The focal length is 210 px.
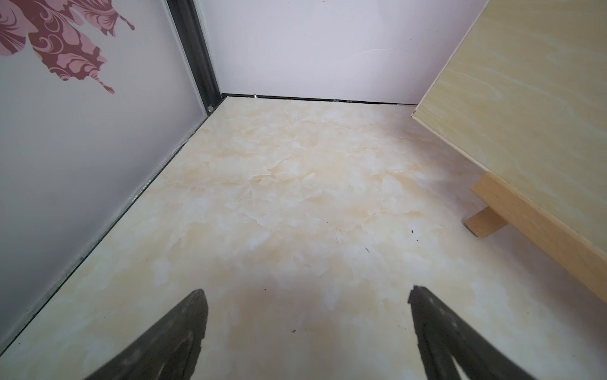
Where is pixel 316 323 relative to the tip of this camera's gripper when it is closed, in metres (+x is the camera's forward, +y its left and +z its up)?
(0.063, -0.008, -0.048)

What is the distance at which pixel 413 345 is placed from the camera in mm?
148

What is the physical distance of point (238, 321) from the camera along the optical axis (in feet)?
0.524

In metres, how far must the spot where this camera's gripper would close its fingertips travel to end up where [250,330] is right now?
0.089

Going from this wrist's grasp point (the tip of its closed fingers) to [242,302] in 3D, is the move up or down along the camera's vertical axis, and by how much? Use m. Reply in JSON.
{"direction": "down", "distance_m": 0.039}

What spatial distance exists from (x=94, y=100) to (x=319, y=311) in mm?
340

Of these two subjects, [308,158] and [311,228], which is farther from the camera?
[308,158]

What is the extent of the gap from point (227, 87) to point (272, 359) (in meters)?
0.455

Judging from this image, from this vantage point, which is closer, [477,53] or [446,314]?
[446,314]

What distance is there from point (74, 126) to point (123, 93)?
0.076 meters

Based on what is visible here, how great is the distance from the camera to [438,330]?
77 mm

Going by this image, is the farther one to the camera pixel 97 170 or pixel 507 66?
pixel 97 170

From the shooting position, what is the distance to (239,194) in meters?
0.245

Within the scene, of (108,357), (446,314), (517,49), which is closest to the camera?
(446,314)

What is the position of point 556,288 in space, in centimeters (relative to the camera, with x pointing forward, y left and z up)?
(17.2, -20.4, -8.1)

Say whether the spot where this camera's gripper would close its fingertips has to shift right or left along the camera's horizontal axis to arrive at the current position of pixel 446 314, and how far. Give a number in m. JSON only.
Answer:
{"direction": "right", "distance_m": 0.050}

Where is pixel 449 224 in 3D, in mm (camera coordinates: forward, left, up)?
(213, -145, -40)

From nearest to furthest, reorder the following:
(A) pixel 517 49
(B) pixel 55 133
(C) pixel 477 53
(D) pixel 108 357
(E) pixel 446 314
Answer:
(E) pixel 446 314 < (D) pixel 108 357 < (A) pixel 517 49 < (C) pixel 477 53 < (B) pixel 55 133

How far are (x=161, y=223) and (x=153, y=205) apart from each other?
1.15 inches

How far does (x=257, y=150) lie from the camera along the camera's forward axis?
302mm

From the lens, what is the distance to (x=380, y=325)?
157 millimetres

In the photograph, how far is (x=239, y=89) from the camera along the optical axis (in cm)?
45.1

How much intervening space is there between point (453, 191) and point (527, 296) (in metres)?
0.106

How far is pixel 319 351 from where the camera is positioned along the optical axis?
147 mm

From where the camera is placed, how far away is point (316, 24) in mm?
361

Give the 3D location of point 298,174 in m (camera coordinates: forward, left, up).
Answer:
(0.267, 0.009, 0.010)

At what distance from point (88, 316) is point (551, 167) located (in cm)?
36.6
